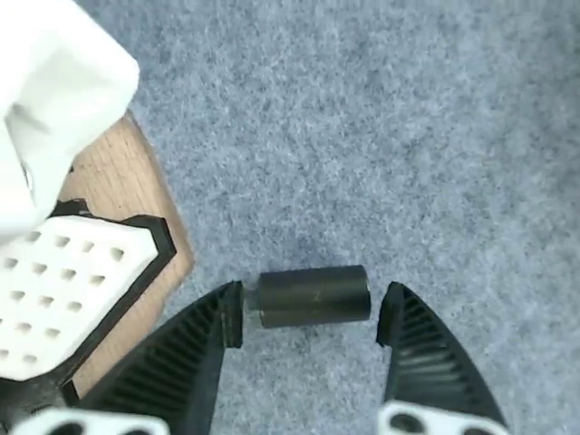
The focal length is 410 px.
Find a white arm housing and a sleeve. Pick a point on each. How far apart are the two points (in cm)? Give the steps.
White arm housing: at (54, 101), depth ~ 9.7 cm
Sleeve: at (313, 294), depth ~ 12.5 cm
Offset across the image ~ 8.1 cm
Depth offset = 12.5 - 9.7 = 2.8 cm
Distance = sqrt(offset across the image**2 + depth offset**2) = sqrt(8.1**2 + 2.8**2) = 8.6 cm
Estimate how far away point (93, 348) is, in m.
0.141
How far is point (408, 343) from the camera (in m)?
0.095
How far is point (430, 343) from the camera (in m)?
0.095
